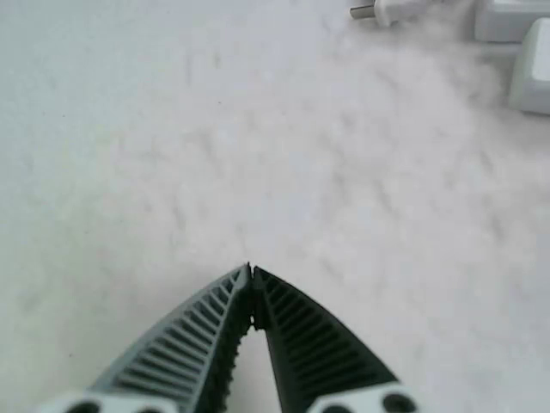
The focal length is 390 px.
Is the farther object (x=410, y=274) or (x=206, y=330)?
(x=410, y=274)

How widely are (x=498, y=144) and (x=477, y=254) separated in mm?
45

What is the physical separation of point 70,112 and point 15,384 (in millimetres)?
134

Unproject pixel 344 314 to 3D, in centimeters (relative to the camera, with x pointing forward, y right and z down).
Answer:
(14.5, 2.5, 4.0)

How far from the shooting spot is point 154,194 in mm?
181

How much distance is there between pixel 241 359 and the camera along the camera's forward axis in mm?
148

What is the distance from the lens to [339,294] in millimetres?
147

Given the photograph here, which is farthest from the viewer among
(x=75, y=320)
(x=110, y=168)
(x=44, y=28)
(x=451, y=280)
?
(x=44, y=28)

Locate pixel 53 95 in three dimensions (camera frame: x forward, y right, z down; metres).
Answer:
(0.217, -0.124, -0.062)

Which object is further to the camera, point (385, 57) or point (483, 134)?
point (385, 57)

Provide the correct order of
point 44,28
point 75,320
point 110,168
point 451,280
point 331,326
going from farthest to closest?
point 44,28 > point 110,168 > point 75,320 > point 451,280 > point 331,326

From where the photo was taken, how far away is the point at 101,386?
0.080 m

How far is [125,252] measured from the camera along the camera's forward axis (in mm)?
174

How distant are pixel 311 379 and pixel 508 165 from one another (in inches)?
4.52

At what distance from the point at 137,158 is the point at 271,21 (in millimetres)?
97

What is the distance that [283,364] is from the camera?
0.091m

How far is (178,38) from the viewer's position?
0.209 m

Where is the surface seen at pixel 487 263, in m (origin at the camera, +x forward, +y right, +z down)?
(0.139, 0.075, 0.020)

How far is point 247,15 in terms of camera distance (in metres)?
0.203

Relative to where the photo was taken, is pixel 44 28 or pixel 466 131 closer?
pixel 466 131

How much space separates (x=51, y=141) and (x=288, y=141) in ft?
0.420

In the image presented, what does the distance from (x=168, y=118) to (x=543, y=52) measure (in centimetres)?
16.1

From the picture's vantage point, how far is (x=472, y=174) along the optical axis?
0.150m
